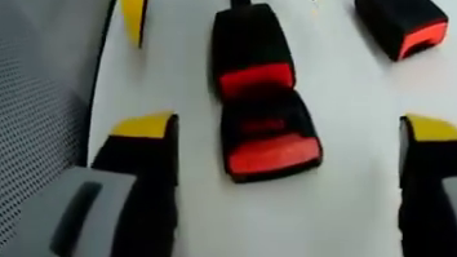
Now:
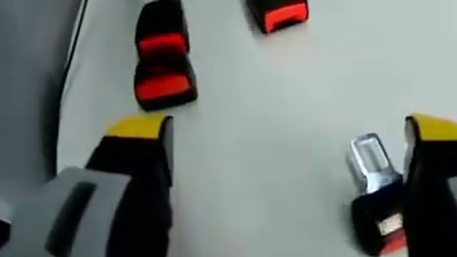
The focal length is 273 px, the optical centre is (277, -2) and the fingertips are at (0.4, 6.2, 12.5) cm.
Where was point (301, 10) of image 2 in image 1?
[439, 32]
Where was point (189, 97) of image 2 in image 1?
[311, 165]
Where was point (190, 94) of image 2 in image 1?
[314, 162]
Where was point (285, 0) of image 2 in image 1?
[423, 19]
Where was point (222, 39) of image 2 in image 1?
[336, 68]
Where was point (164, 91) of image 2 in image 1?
[279, 161]
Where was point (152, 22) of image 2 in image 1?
[235, 44]
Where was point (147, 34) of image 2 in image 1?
[233, 62]
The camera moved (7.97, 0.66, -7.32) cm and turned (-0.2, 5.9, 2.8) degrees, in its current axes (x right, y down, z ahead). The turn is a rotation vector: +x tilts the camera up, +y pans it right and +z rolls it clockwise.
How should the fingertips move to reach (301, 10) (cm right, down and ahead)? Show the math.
Match in image 1: (439, 32)
Lens distortion: too large to triangulate
Estimated depth ≈ 26.1 cm
Right of the camera = (x - centre x) × depth / focal length = (301 - 277) × 26.1 / 273 = 2.3 cm
Down from the camera = (y - centre y) × depth / focal length = (10 - (-2)) × 26.1 / 273 = 1.1 cm
Offset = (right, down, depth) - fingertips = (2.3, 1.1, 26.1) - (0.4, 6.2, 12.5) = (1.9, -5.1, 13.6) cm
Is that point where the fingertips would close? no
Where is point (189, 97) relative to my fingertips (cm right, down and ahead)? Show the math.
Match in image 1: (311, 165)
Lens distortion: too large to triangulate
Estimated depth ≈ 19.8 cm
Right of the camera ≈ -7.0 cm
Down from the camera ≈ 7.9 cm
Offset = (right, down, depth) - fingertips = (-7.0, 7.9, 19.8) - (0.4, 6.2, 12.5) = (-7.4, 1.7, 7.3) cm
Is that point where the fingertips would close? no
